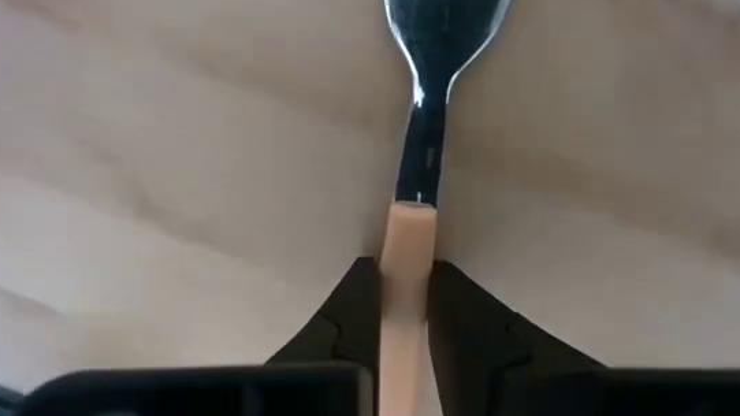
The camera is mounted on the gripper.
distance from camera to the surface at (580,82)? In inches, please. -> 3.0
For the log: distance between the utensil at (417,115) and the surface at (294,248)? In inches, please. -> 1.6
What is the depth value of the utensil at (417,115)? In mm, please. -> 82
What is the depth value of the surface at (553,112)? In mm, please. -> 78
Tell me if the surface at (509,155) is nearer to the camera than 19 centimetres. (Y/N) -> Y
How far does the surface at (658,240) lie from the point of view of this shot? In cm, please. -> 8.6
